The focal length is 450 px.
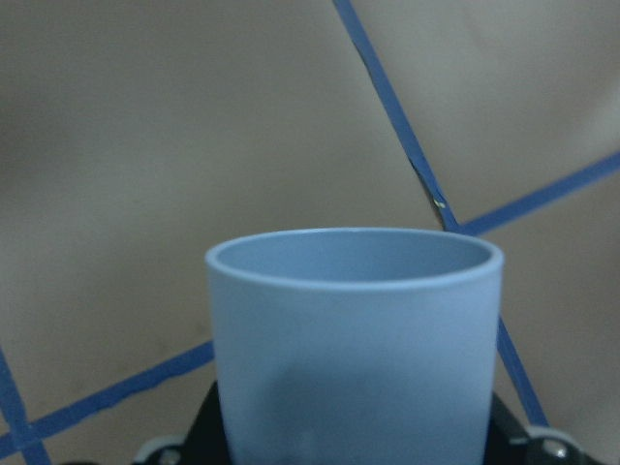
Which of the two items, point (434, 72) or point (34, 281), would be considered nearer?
point (34, 281)

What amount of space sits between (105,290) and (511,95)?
0.261 metres

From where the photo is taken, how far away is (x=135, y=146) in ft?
0.767

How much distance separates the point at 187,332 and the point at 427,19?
0.755ft

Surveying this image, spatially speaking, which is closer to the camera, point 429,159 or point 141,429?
point 141,429

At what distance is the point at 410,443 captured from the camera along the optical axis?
0.403 ft

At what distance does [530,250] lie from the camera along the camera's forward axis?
269 mm

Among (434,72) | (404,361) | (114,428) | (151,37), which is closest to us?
(404,361)

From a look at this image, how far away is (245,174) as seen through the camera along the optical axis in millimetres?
243

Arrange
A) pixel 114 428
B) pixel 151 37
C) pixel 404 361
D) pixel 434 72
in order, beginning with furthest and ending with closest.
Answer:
pixel 434 72 > pixel 151 37 > pixel 114 428 > pixel 404 361

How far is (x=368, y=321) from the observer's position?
0.390 feet

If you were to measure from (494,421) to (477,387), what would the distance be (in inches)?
0.55

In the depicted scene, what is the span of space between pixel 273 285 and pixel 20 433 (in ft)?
0.562

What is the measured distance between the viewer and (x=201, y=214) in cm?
23.6

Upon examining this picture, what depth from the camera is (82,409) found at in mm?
214

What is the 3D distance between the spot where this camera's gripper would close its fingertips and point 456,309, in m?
0.063

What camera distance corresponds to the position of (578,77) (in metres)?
0.291

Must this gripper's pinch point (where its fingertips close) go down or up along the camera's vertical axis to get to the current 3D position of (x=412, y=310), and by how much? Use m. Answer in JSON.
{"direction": "up", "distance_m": 0.037}

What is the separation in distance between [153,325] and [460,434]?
15.6 cm

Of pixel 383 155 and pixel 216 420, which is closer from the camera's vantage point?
pixel 216 420

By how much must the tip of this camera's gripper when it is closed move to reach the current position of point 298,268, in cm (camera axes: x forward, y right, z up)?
(2.5, -1.7, 4.3)

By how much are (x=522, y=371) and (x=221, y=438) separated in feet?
0.653

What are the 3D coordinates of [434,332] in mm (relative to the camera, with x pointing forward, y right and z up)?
(127, 35, -28)

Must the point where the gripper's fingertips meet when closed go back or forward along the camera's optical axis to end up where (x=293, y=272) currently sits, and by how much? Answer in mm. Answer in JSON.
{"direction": "forward", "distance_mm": 23}

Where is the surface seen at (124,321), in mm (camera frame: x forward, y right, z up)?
(222, -92, -43)

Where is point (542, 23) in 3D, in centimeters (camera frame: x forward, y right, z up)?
(29.1, 15.1, 13.7)

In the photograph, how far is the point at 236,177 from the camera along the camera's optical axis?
0.242 metres
